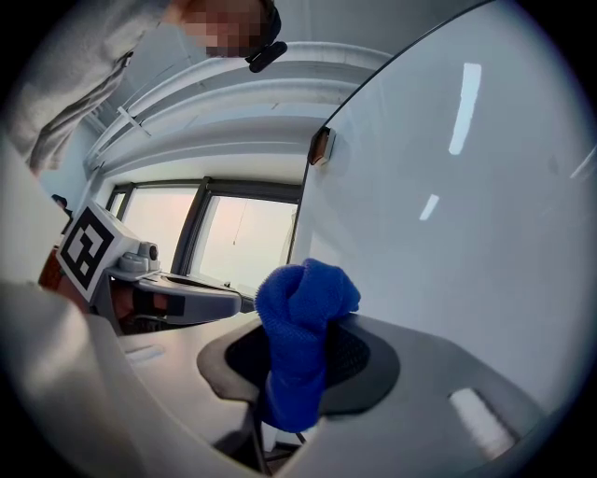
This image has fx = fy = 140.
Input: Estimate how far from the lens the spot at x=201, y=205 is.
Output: 1049 millimetres
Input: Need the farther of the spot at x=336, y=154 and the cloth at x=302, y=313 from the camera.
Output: the spot at x=336, y=154
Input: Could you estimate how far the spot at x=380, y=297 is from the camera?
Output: 147 millimetres
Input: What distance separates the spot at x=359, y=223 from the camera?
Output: 209 millimetres
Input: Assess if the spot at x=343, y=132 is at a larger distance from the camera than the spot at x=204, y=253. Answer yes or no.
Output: no
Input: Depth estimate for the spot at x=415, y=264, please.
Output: 121 millimetres
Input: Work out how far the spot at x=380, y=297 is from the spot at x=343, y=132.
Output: 398 millimetres
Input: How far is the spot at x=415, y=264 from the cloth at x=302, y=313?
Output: 131 millimetres
